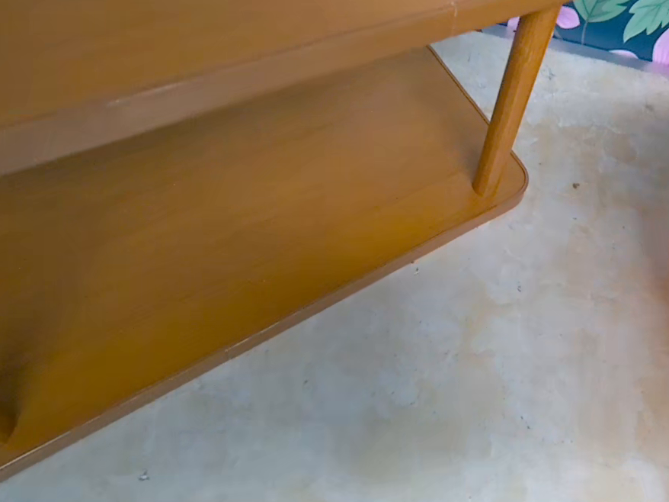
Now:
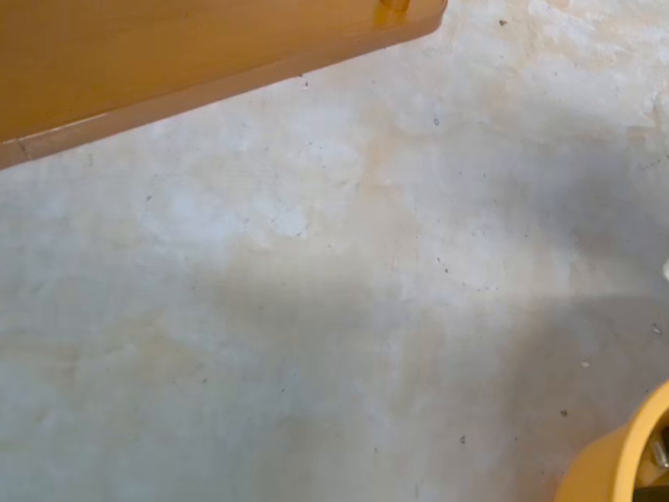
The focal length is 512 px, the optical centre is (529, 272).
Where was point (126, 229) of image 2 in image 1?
[291, 409]
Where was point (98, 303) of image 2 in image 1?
[273, 472]
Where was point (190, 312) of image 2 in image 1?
[335, 476]
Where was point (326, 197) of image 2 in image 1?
[432, 368]
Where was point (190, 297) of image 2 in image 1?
[335, 463]
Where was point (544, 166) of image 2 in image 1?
[612, 320]
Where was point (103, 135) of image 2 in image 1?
[276, 333]
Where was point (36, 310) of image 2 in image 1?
[234, 480]
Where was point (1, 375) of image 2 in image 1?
out of view
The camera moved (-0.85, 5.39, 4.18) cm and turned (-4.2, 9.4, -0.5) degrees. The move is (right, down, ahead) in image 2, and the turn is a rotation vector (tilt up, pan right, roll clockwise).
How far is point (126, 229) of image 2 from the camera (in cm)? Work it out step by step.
Same point in image 1: (291, 409)
Lens distortion: small, but non-square pixels can throw off triangulation
Depth ≈ 17.2 cm
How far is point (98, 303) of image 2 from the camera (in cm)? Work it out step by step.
Same point in image 1: (273, 472)
Lens distortion: small, but non-square pixels can throw off triangulation
Depth ≈ 16.1 cm
